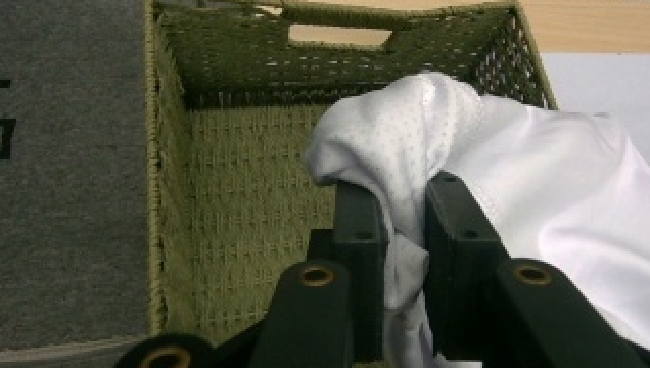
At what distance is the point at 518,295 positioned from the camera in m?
0.063

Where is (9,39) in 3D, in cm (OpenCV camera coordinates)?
(-73.8, -34.0, 109.0)

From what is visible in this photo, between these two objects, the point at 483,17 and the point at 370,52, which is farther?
the point at 370,52

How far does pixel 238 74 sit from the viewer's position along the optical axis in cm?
37.1

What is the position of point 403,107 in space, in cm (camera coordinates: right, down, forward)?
(1.9, -1.9, 10.7)

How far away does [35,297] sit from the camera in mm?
911

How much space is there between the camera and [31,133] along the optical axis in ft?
3.351

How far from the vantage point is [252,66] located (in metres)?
0.366

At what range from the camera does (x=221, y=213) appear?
13.68 inches

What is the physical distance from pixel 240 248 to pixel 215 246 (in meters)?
0.018

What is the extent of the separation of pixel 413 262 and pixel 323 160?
1.24 inches

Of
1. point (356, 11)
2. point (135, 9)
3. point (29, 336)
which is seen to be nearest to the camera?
point (356, 11)

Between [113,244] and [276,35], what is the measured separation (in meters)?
0.789

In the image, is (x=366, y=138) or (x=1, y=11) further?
(x=1, y=11)

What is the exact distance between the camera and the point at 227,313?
32.2cm

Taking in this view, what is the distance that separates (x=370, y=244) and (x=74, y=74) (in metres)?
1.194

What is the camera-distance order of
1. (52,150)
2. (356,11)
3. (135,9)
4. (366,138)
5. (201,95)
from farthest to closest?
(135,9), (52,150), (201,95), (356,11), (366,138)

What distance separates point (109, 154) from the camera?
1024mm

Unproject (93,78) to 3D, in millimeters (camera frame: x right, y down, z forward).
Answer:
(-543, -249, 1081)

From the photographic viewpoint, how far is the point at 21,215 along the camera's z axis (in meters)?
0.961

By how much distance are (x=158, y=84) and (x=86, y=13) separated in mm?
1068

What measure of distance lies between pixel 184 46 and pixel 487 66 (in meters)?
0.238

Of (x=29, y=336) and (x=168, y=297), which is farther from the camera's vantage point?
(x=29, y=336)
